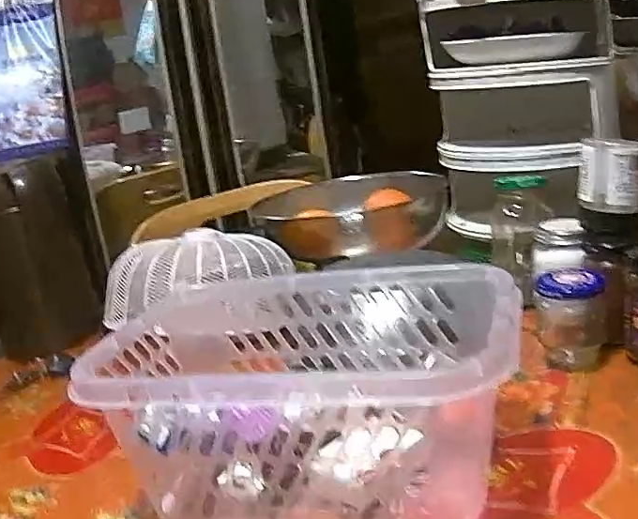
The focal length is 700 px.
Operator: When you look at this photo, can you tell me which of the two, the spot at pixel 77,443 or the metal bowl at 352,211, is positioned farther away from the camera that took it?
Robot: the metal bowl at 352,211
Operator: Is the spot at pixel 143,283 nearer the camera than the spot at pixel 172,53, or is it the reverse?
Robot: the spot at pixel 143,283
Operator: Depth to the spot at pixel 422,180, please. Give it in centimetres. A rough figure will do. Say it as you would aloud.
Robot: one hundred eleven centimetres
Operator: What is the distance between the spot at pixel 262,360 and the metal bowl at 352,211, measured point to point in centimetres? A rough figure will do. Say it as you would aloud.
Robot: fifty-four centimetres
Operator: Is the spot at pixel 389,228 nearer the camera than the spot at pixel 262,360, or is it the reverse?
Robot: the spot at pixel 262,360
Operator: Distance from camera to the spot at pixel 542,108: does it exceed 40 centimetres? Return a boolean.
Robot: true
